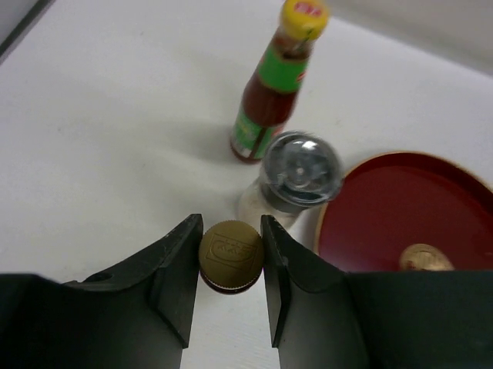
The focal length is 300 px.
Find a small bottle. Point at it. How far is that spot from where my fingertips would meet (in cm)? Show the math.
Where the fingertips would meet: at (231, 222), depth ≈ 14.9 cm
Small bottle: at (274, 84), depth ≈ 24.7 cm
Ahead = object depth − fingertip depth = 24.7 − 14.9 = 9.8 cm
Right of the fingertips ≈ 3.3 cm
Down from the fingertips ≈ -10.3 cm
Total distance = √(ahead² + right² + down²) = √(9.8² + 3.3² + (-10.3)²) = 14.6 cm
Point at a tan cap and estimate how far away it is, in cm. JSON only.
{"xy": [232, 246], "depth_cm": 12.9}
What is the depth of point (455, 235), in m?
0.378
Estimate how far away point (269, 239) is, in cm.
11.0
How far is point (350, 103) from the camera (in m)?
0.433
